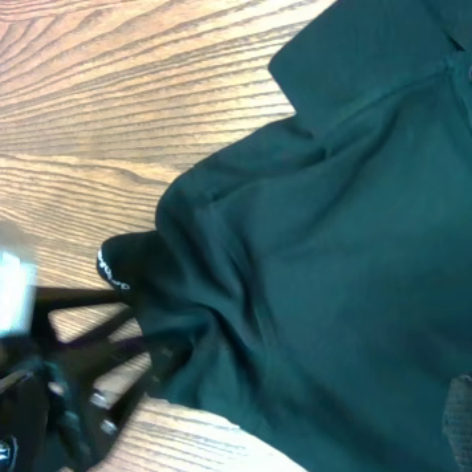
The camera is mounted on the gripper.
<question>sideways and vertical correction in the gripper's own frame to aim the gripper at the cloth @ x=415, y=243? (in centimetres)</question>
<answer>It's 9.3 cm right and 3.1 cm down in the gripper's frame.</answer>
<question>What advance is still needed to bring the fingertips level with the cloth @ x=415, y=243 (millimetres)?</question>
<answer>Still 144 mm.</answer>
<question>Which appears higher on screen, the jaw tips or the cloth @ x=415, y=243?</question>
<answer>The cloth @ x=415, y=243 is higher in the photo.</answer>
